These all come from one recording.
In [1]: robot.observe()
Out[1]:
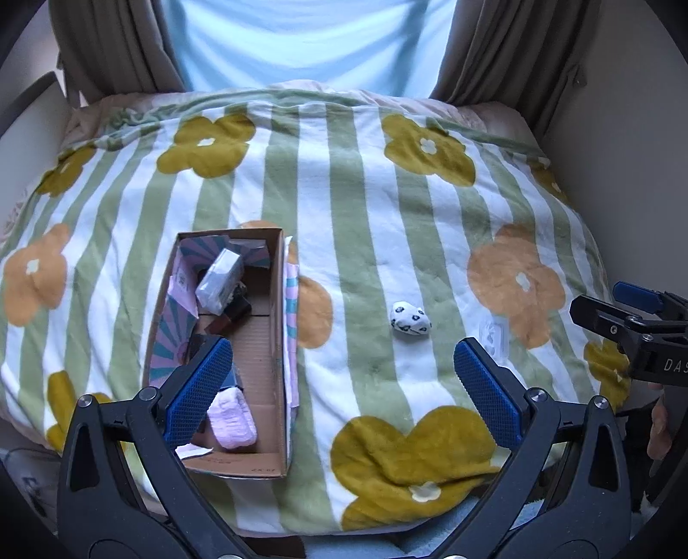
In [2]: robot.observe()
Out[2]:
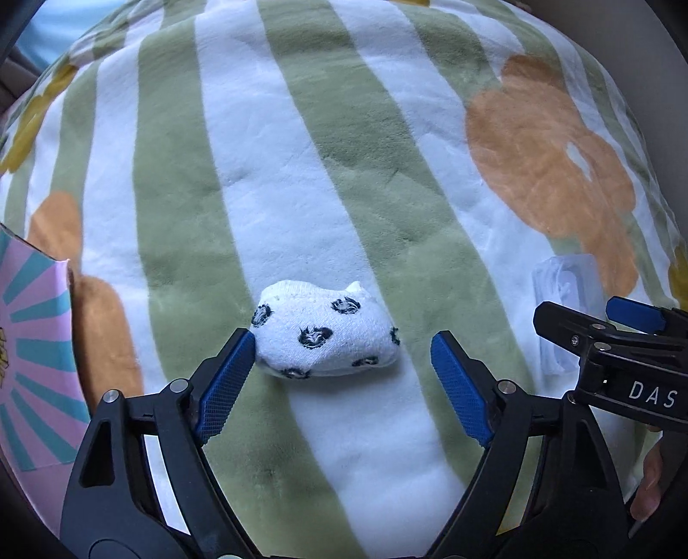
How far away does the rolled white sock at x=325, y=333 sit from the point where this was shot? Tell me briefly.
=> The depth is 10.3 cm.
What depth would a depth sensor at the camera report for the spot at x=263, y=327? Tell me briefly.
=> I'd estimate 10.5 cm.
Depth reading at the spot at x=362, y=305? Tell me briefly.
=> Its depth is about 11.2 cm.
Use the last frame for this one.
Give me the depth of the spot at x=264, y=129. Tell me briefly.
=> The spot at x=264, y=129 sits about 14.6 cm away.
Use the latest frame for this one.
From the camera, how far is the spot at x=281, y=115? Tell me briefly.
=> About 14.7 cm.
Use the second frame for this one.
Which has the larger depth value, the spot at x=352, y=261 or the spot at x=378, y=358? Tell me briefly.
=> I'd go with the spot at x=352, y=261.
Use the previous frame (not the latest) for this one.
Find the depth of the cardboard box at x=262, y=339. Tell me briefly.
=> About 37.4 cm from the camera.
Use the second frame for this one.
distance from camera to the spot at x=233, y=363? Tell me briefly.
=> Looks like 8.5 cm.
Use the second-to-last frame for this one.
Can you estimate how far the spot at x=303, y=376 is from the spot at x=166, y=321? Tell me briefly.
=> About 20.8 cm, straight-line.
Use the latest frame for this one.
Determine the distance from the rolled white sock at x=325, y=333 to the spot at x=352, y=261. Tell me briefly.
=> Approximately 5.1 cm.
